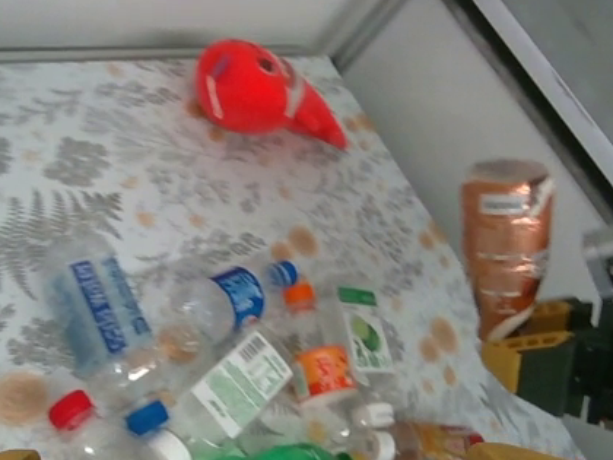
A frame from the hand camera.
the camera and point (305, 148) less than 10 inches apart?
No
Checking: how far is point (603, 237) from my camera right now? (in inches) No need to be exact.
16 inches from the camera.
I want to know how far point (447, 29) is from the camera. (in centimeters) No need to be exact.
92 centimeters from the camera.
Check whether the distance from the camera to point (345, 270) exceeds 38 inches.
No
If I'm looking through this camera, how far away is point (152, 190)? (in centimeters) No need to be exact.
It's about 58 centimeters away.
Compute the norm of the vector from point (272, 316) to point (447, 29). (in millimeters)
Just about 571 millimeters.
